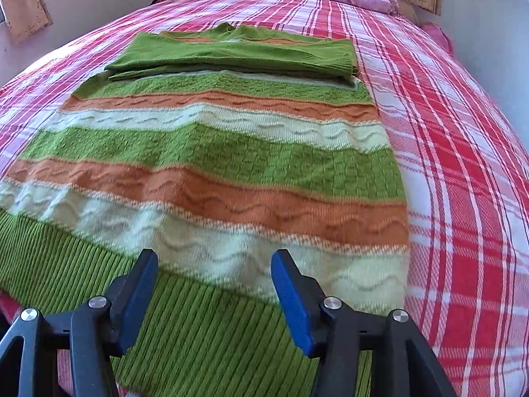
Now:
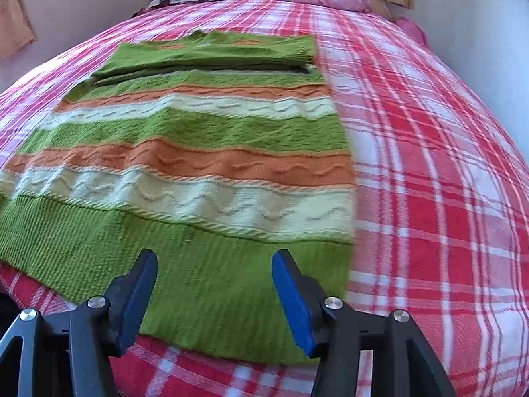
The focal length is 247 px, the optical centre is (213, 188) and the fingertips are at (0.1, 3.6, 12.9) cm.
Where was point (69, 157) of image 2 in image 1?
[75, 175]
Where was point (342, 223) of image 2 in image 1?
[394, 296]
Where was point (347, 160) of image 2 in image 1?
[404, 213]
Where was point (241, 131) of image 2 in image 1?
[287, 163]
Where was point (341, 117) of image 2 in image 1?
[393, 151]
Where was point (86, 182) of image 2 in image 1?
[96, 213]
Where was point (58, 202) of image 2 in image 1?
[64, 233]
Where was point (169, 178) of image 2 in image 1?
[198, 221]
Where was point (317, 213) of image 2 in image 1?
[371, 282]
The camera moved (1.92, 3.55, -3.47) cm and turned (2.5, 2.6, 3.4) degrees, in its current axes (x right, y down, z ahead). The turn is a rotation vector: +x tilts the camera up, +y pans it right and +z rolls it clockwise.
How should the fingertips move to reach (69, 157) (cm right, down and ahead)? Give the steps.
In image 1: (75, 175)
Lens distortion: too large to triangulate
Estimated depth ~ 21.7 cm
Right of the camera ~ -14.6 cm
Down from the camera ~ -3.2 cm
Offset = (right, down, depth) - fingertips = (-14.6, -3.2, 21.7) - (0.1, 3.6, 12.9) = (-14.7, -6.8, 8.8) cm
Between the fingers? no
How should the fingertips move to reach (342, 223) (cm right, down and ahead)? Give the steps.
In image 1: (394, 296)
Lens distortion: too large to triangulate
Estimated depth ~ 13.7 cm
Right of the camera ~ 8.0 cm
Down from the camera ~ 2.2 cm
Offset = (right, down, depth) - fingertips = (8.0, 2.2, 13.7) - (0.1, 3.6, 12.9) = (7.9, -1.4, 0.8) cm
Between the fingers? no
